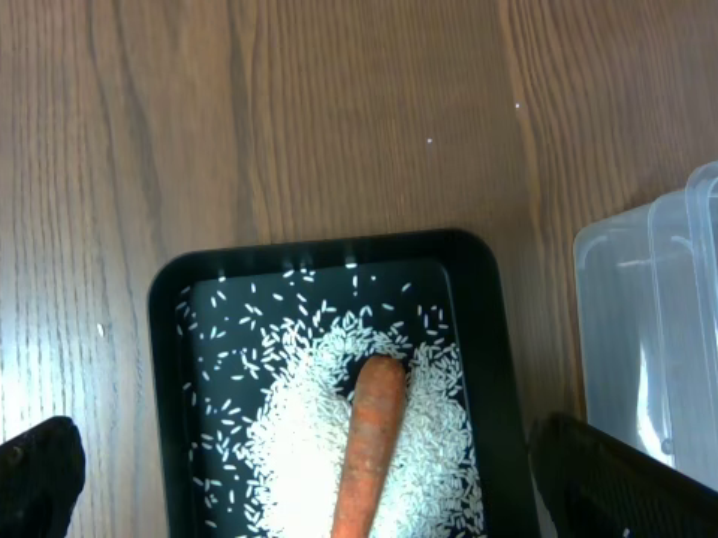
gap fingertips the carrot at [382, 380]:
17.3 cm.
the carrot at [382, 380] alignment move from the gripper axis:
Right by 4.2 cm, then down by 9.6 cm.
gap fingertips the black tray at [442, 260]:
22.5 cm.
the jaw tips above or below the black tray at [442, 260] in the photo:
Below.
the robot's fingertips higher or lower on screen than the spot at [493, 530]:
Higher.
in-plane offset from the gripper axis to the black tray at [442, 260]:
Right by 8.5 cm, then down by 5.5 cm.
